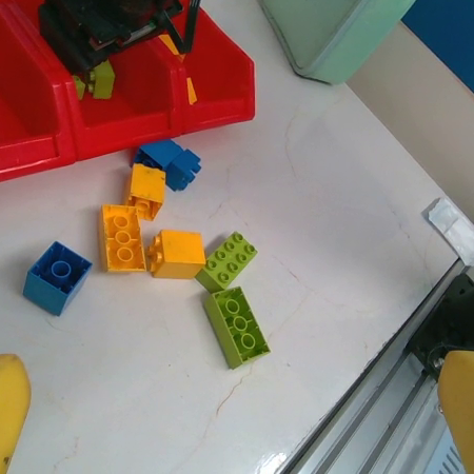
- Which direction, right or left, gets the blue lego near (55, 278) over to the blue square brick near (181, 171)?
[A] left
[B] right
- [B]
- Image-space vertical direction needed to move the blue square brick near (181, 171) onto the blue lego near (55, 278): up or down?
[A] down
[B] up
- [A]
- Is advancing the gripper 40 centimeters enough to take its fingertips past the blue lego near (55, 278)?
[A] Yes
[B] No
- [A]
